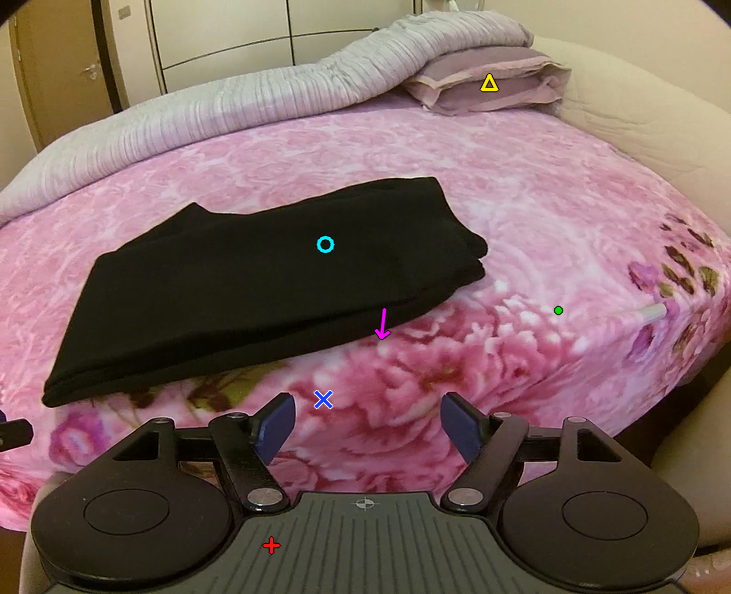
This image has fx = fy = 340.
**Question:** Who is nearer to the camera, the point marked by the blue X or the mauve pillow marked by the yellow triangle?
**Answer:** The point marked by the blue X

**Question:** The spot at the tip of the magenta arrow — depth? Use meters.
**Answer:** 0.268 m

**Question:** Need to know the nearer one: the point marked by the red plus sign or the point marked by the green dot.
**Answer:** The point marked by the red plus sign

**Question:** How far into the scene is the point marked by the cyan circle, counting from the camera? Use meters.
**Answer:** 0.311 m

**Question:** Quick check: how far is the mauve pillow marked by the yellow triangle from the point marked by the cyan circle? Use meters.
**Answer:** 0.825 m

